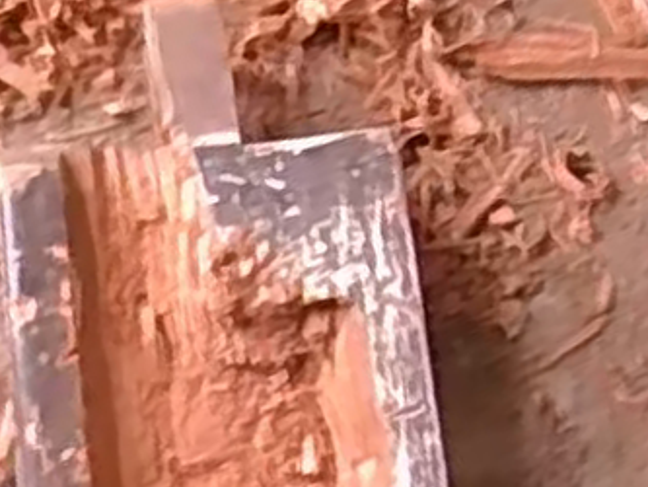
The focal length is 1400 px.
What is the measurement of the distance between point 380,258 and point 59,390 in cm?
11.1

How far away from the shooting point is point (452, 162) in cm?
52.2

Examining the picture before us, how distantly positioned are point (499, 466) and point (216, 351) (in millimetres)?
113

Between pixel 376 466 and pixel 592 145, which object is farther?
pixel 592 145

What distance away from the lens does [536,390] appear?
505 millimetres

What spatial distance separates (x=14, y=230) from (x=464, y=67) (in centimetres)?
18.0

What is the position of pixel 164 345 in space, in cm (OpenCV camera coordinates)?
(-5.3, 3.4, 46.9)

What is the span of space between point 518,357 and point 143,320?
0.137 metres

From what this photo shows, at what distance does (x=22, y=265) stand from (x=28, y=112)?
92 millimetres

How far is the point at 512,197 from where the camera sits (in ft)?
1.705

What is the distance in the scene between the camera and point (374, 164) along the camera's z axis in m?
0.461

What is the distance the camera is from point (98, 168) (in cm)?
47.6

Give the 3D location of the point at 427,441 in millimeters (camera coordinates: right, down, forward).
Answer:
(33, 63, 447)

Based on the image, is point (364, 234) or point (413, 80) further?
point (413, 80)

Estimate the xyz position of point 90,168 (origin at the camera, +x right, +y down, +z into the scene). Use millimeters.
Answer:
(-79, -25, 475)

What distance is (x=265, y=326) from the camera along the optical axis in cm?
46.4

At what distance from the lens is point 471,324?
1.676ft

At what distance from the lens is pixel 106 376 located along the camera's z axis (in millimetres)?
466

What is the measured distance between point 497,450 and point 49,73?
0.216 m

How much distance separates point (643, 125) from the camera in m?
0.523

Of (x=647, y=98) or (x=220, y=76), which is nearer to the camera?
(x=220, y=76)
